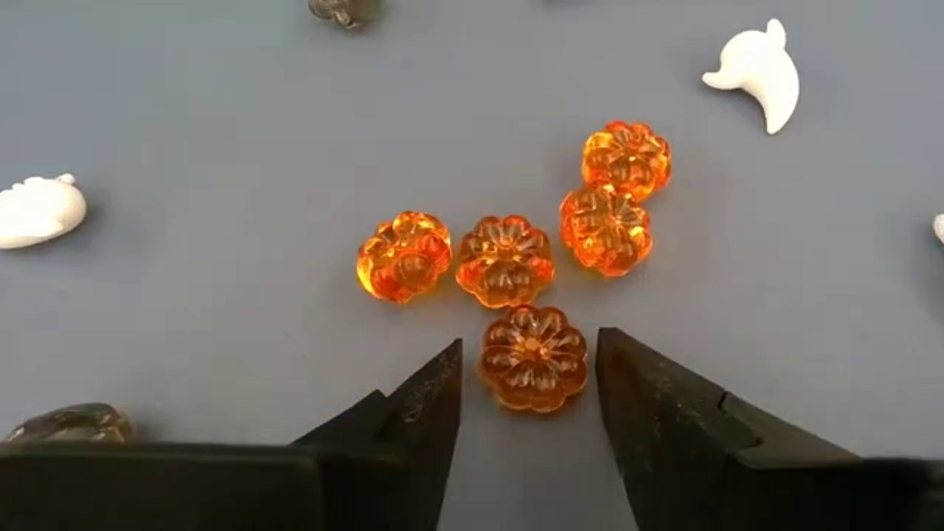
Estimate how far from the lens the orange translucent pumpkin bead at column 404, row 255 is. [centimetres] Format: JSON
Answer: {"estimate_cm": 11.4}
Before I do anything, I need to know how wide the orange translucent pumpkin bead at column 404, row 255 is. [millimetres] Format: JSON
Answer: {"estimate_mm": 25}
